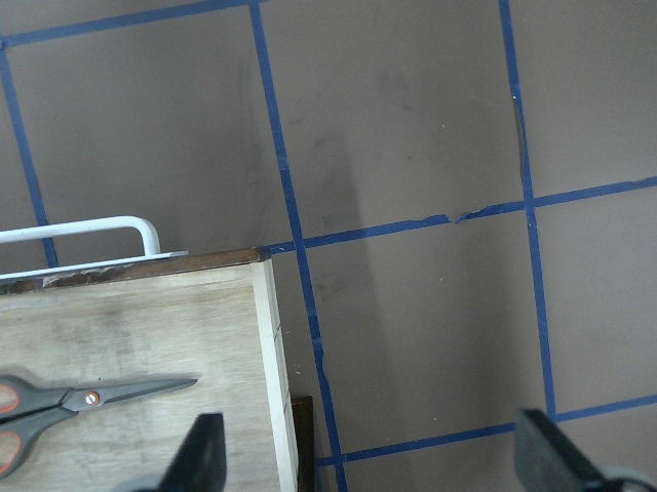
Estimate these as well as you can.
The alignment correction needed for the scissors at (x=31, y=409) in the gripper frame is 239 mm to the left and 83 mm down.
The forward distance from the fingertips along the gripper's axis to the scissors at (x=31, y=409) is 191 mm.
